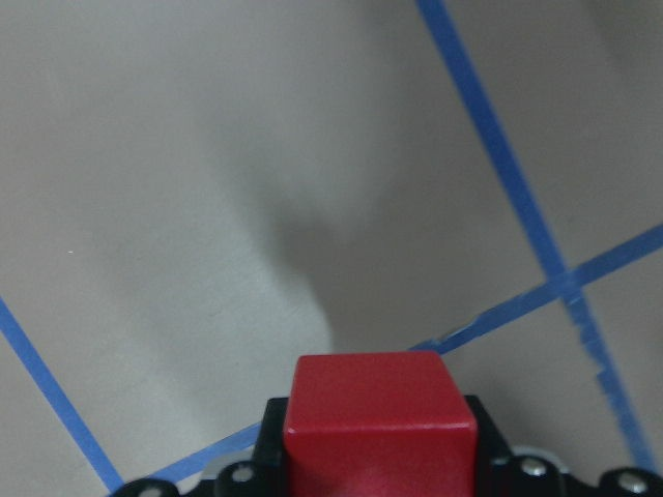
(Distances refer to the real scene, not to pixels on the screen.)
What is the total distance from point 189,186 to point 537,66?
157 millimetres

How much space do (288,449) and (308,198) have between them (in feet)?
0.380

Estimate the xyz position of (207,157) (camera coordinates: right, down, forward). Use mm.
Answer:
(-56, -41, 212)

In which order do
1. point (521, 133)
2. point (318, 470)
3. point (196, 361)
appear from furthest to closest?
point (196, 361)
point (521, 133)
point (318, 470)

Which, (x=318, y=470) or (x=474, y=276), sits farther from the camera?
(x=474, y=276)

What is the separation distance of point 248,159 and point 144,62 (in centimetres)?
6.0

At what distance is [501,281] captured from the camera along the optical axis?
21.6 centimetres

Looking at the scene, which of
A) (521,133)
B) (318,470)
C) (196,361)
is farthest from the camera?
(196,361)

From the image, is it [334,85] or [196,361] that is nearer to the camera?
[334,85]

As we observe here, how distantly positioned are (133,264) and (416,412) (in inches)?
6.02

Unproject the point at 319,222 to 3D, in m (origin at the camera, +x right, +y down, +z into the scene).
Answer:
(-0.007, -0.013, 0.215)

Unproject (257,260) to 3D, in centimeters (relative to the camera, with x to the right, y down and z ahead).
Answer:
(-3.5, 0.5, 22.0)

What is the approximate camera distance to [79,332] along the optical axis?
230 millimetres

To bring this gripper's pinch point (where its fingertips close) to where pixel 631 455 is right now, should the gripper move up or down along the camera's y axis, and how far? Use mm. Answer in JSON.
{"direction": "down", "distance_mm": 40}

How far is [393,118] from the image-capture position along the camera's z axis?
0.675ft

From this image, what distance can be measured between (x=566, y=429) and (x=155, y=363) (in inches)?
7.79

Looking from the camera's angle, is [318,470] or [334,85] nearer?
[318,470]

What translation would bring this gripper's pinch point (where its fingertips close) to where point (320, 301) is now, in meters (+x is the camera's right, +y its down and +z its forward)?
(-0.019, -0.034, 0.061)

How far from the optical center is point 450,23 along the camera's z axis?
0.198 meters

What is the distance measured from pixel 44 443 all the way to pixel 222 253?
13.7cm

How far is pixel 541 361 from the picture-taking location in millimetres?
222

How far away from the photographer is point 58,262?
0.224 m

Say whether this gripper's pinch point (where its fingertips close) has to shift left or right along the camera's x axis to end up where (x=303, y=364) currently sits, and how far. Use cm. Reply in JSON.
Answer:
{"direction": "left", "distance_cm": 2.3}

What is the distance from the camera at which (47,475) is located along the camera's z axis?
244 mm

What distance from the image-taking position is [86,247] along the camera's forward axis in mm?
222

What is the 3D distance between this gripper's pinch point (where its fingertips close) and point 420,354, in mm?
28

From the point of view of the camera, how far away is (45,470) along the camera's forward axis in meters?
0.244
